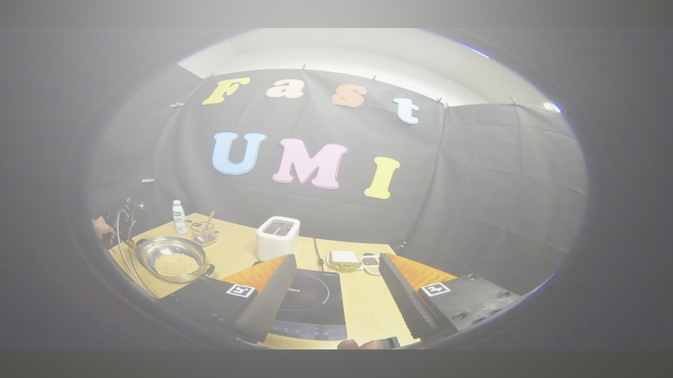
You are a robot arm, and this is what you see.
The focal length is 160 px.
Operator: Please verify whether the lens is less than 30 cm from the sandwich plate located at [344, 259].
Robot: no
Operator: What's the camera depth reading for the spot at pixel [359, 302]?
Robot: Relative to the camera, the spot at pixel [359, 302] sits at a depth of 37.3 cm.
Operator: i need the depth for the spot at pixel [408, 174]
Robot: The spot at pixel [408, 174] appears at a camera distance of 85.2 cm.
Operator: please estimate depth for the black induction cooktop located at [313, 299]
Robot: The black induction cooktop located at [313, 299] lies at roughly 33.4 cm from the camera.
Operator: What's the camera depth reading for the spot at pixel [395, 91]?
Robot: In camera coordinates, the spot at pixel [395, 91] has a depth of 70.1 cm.
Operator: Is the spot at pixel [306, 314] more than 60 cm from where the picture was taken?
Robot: no
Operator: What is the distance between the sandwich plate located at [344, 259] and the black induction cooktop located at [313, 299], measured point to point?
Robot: The distance separating the sandwich plate located at [344, 259] and the black induction cooktop located at [313, 299] is roughly 23.6 cm.
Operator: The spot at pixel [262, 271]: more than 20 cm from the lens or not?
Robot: no
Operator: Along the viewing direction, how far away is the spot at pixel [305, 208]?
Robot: Measured from the camera, the spot at pixel [305, 208] is 86.4 cm away.
